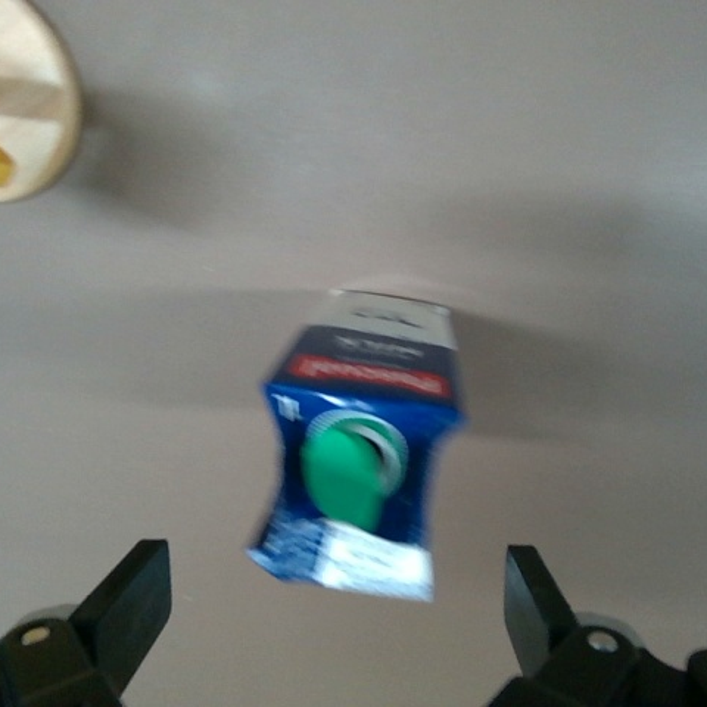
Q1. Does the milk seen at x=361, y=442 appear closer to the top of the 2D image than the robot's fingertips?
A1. Yes.

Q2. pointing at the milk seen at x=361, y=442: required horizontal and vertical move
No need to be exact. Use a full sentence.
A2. To center the milk seen at x=361, y=442 on the tool axis, the gripper moves 1 cm to the right and 3 cm up.

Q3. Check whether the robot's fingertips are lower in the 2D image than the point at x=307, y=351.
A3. Yes.

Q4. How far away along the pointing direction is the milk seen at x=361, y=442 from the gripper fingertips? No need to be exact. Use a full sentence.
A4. For the fingertips to be even with the milk seen at x=361, y=442, the arm must advance 3 cm.

